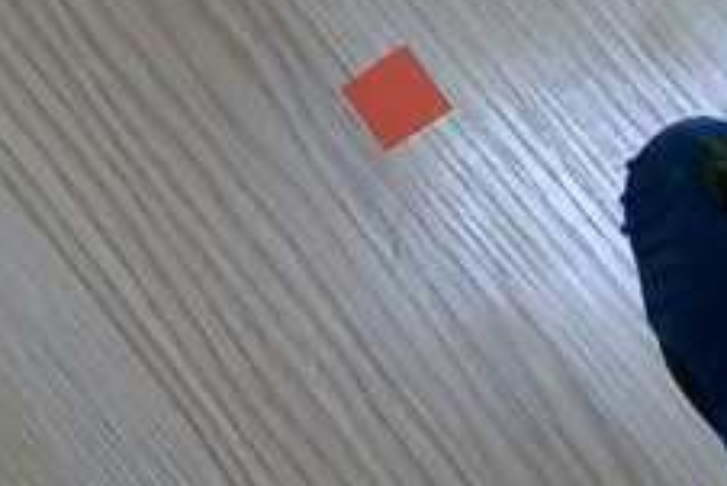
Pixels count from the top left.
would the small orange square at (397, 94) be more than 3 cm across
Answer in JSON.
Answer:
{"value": false}
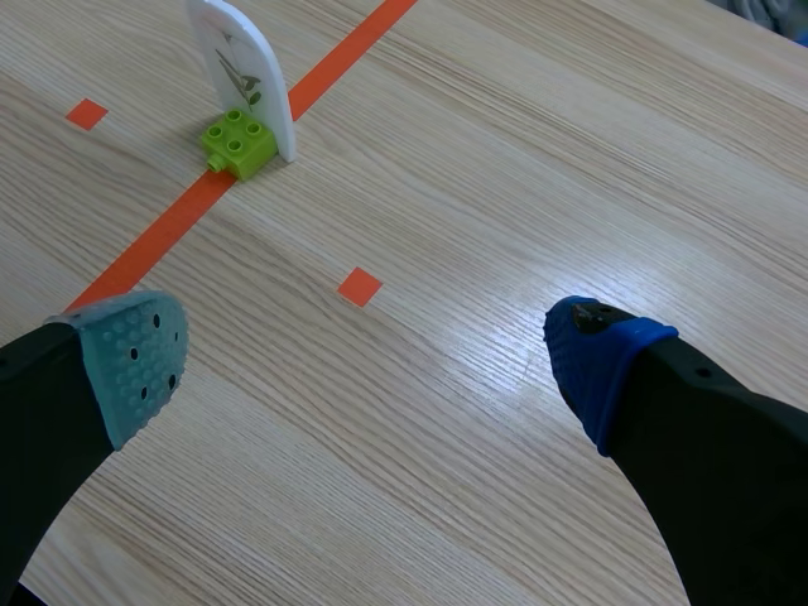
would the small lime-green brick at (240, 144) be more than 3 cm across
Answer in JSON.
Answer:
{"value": true}
